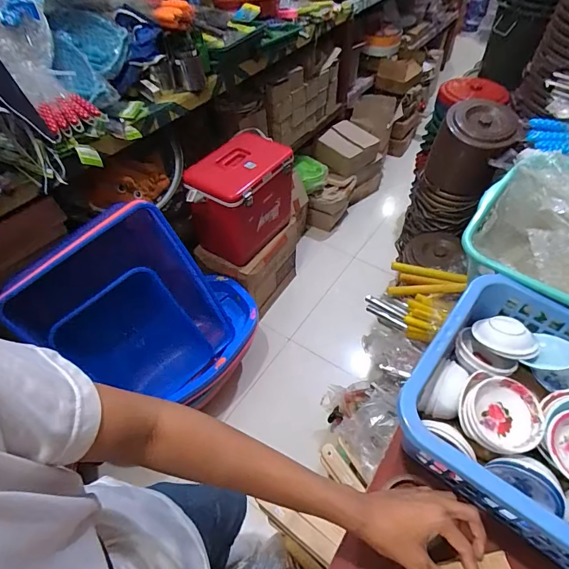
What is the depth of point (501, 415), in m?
0.487
